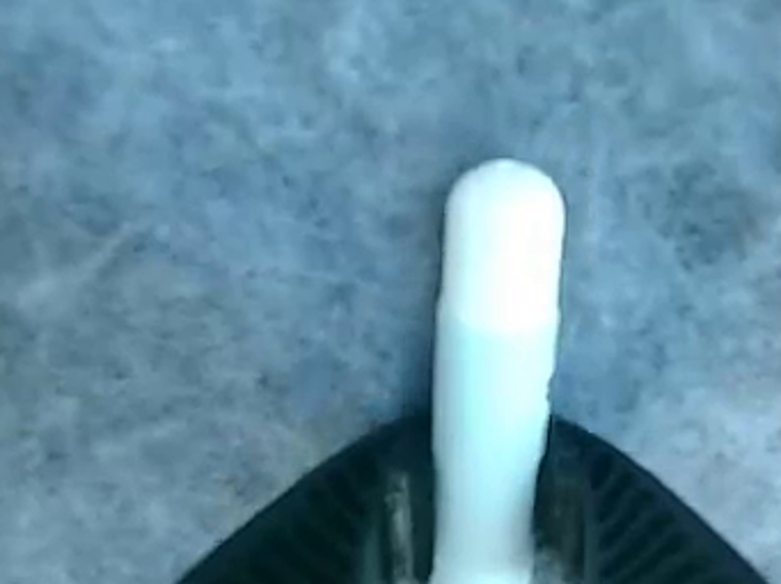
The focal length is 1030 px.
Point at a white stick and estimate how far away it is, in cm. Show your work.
Pixel: (502, 216)
Edges: (435, 477), (534, 484)
Size in the image = sqrt((534 - 435)**2 + (484 - 477)**2) = 99 px
True size ~ 1.0 cm
Depth = focal length * true size / size in the image = 1030 * 1.0 / 99 = 10.4 cm
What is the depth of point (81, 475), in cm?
12.0
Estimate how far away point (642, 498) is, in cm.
10.3
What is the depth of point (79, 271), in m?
0.105
